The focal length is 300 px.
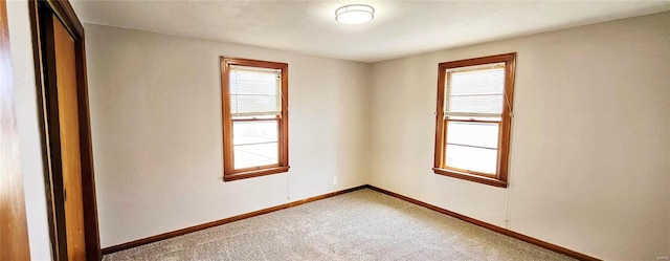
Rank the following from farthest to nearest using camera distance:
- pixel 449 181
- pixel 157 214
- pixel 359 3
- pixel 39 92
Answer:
pixel 449 181
pixel 157 214
pixel 359 3
pixel 39 92

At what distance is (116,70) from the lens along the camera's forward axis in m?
2.77

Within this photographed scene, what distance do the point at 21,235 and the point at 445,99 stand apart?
3823 mm

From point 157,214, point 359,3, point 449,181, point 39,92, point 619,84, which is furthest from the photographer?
point 449,181

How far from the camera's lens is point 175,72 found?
10.1 feet

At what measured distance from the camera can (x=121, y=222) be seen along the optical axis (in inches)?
114

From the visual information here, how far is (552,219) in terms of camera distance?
2.94m

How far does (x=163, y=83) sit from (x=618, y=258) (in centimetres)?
453

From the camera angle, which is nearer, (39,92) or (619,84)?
(39,92)

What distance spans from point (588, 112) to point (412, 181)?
86.5 inches

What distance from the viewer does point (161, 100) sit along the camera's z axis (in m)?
3.03

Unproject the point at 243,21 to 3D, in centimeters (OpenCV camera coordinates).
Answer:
(-80, -95, 258)

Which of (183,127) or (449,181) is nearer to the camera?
(183,127)

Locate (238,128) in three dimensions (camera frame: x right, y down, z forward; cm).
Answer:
(-118, -3, 362)

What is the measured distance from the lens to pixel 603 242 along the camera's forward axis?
2.65 m

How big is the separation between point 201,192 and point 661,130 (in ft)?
14.1

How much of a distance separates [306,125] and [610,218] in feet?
11.0

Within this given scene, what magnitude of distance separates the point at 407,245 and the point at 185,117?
270cm

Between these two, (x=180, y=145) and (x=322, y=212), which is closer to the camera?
(x=180, y=145)

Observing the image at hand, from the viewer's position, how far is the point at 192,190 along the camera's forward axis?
330 cm

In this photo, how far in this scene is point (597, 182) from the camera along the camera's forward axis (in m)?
2.66

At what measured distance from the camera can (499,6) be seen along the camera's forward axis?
220 centimetres

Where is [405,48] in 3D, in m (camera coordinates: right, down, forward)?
(0.88, -1.02, 3.68)
